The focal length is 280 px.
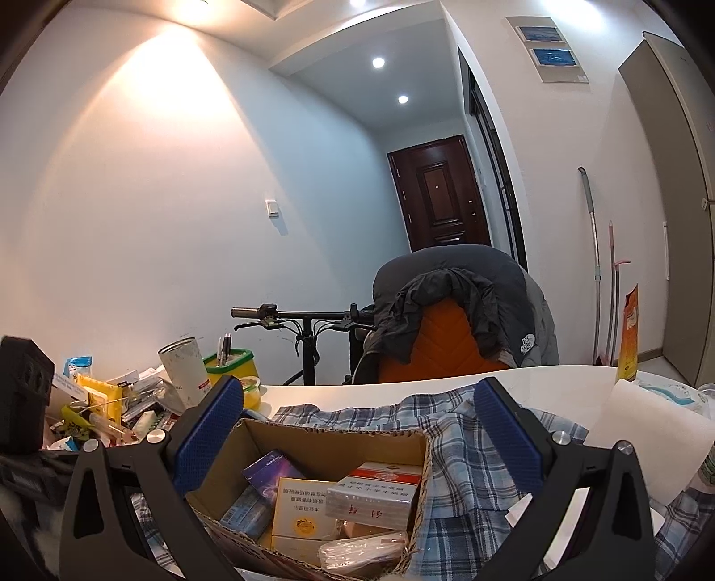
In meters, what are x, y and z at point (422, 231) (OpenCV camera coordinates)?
(0.970, -0.988, 3.909)

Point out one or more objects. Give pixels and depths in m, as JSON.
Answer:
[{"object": "cardboard box", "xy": [312, 487], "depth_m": 0.206}, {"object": "white wall", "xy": [133, 178], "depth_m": 0.659}, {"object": "plaid shirt", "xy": [469, 429], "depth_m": 0.281}]

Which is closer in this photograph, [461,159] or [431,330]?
[431,330]

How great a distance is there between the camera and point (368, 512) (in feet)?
0.438

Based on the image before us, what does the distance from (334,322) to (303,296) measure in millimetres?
775

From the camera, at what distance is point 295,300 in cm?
146.1

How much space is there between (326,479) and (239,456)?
10.1 centimetres

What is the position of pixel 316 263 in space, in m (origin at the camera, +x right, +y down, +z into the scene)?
(-0.250, -0.216, 1.692)

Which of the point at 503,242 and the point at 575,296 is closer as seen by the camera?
the point at 575,296

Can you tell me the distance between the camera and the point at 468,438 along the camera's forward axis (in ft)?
0.878

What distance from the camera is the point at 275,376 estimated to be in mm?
1224

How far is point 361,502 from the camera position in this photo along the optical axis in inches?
5.40

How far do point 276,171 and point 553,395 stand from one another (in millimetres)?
1600

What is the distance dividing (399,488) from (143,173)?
112.8 cm

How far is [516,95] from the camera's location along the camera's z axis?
3.020ft

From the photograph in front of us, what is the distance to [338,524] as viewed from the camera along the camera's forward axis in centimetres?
17.4

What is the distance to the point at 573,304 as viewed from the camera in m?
1.092

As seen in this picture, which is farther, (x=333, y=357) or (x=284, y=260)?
(x=333, y=357)
